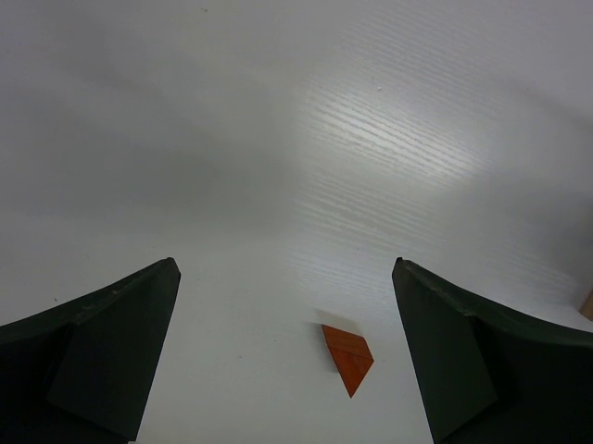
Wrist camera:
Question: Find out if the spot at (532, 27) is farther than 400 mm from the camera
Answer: No.

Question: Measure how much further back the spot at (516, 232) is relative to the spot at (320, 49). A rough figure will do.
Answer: Approx. 65 mm.

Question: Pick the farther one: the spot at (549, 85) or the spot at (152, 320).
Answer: The spot at (549, 85).

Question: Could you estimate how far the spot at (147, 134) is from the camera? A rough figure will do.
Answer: Approx. 233 mm.

